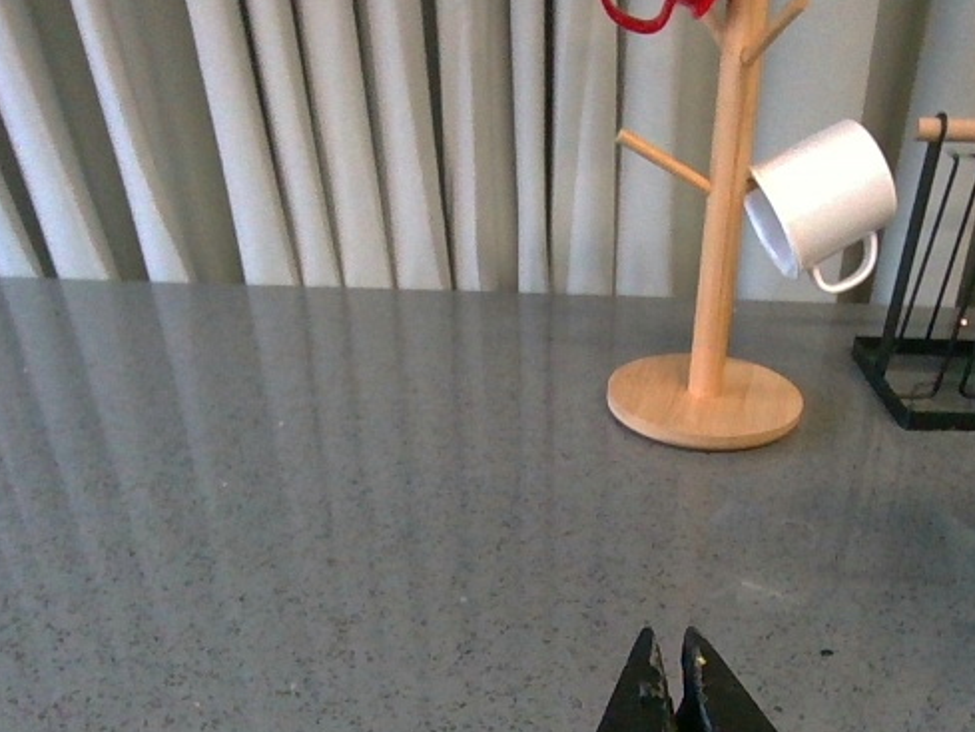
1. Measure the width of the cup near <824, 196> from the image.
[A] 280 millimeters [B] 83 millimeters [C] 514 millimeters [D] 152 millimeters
B
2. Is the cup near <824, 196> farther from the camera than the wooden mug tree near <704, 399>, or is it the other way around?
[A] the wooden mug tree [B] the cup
A
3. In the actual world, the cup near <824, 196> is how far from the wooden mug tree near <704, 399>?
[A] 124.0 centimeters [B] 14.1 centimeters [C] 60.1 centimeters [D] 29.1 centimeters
B
